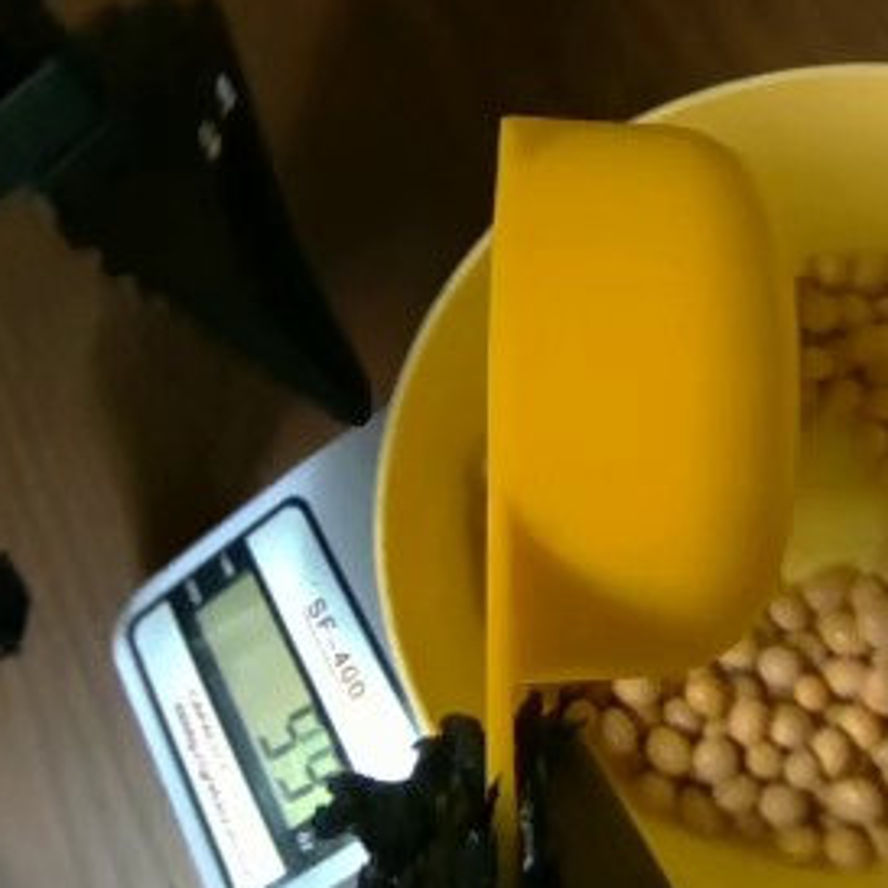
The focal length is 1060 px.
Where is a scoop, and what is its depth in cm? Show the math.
Position in the image: (645, 343)
Edges: (638, 673), (646, 123)
Size in pixels = sqrt((646 - 638)^2 + (673 - 123)^2) = 550 px
Real size: about 5.1 cm
Depth = focal length * real size / size in pixels = 1060 * 5.1 / 550 = 9.8 cm
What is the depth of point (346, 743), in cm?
20.9
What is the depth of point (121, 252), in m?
0.148
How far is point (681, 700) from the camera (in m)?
0.161
